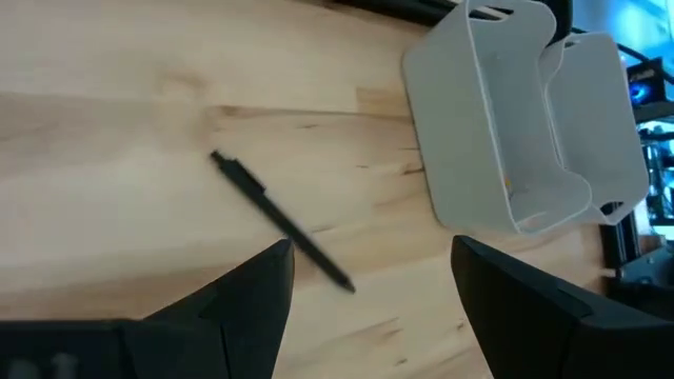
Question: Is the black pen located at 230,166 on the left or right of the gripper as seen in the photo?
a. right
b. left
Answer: b

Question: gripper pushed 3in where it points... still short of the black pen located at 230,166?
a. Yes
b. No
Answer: a

